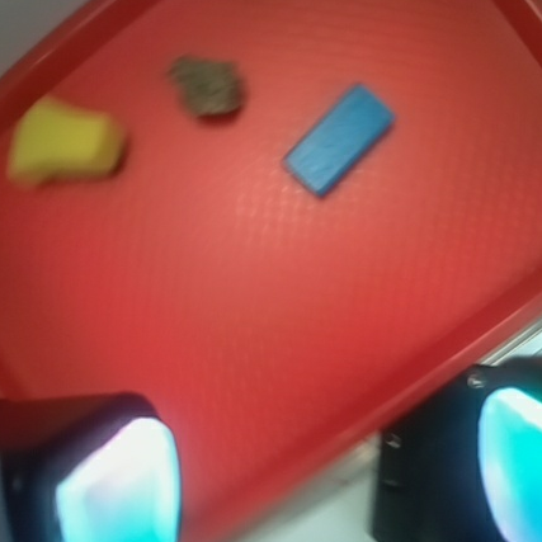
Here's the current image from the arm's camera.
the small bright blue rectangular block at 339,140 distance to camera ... 23.1 cm
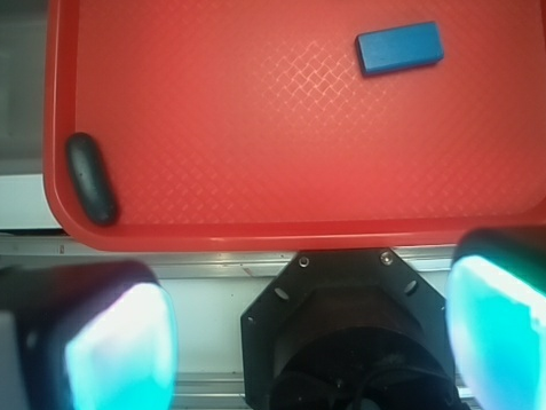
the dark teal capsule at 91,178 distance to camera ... 26.8 cm
